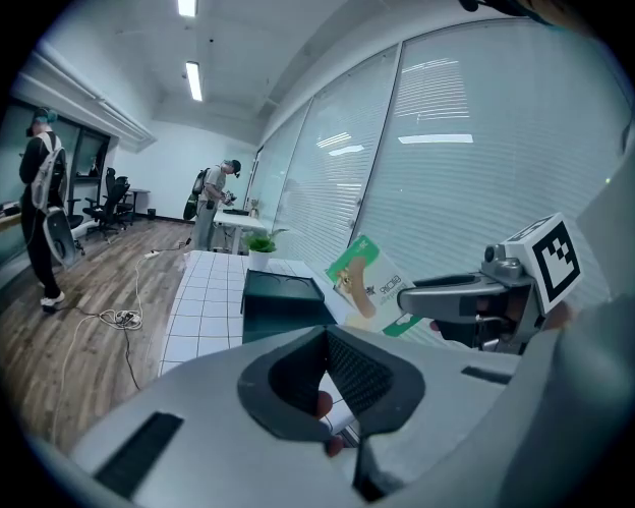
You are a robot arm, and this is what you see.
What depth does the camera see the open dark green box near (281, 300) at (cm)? 42.7cm.
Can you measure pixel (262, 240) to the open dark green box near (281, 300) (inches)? 12.9in.
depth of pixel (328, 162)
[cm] 91.5cm.
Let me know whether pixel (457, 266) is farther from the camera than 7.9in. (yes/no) Yes.
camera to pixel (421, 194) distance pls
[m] 0.463m.
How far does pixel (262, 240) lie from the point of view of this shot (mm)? 652mm.
